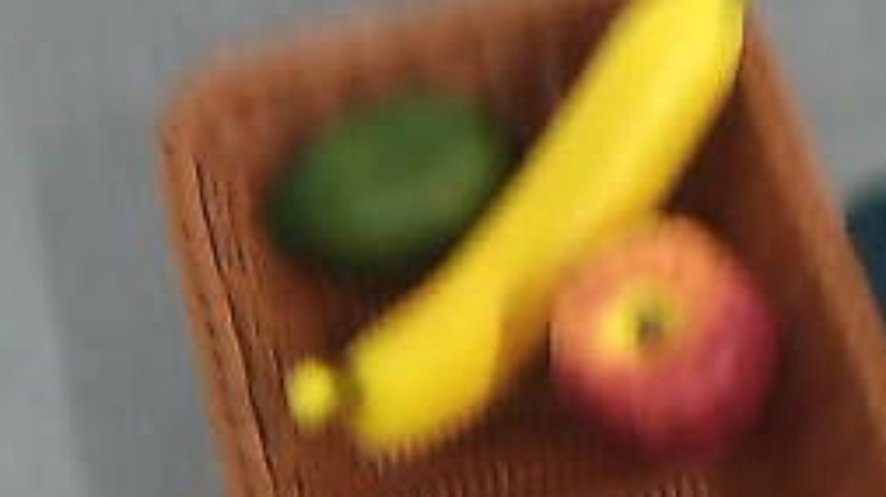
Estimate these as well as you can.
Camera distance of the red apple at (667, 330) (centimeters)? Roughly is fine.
The camera is 45 cm from the red apple at (667, 330).

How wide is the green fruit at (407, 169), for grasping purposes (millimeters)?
69 mm, roughly.

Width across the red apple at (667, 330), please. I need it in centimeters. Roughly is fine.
Looks like 7 cm.

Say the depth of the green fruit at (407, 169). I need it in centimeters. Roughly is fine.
It's roughly 50 cm from the lens.

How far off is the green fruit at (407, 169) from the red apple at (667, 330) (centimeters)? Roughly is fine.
It's about 11 cm.

